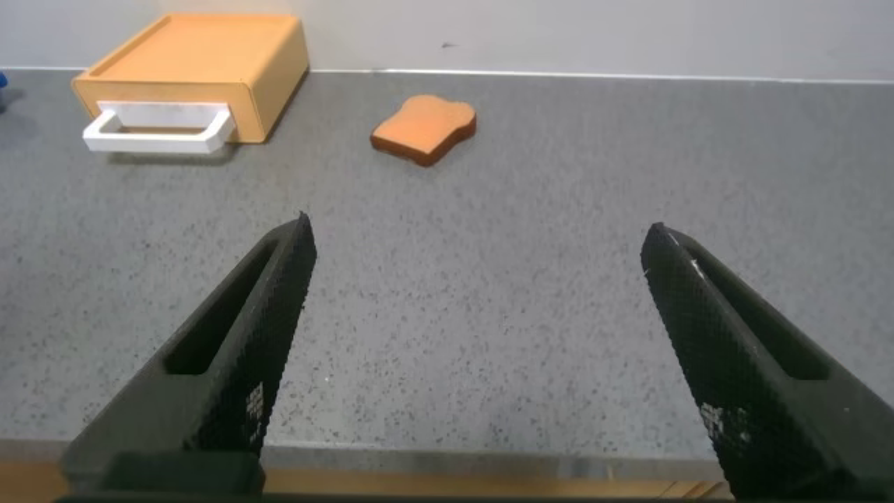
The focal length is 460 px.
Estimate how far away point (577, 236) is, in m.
0.423
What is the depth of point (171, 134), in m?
0.478
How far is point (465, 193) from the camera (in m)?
0.469
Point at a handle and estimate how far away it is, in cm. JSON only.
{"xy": [137, 113], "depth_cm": 50.9}
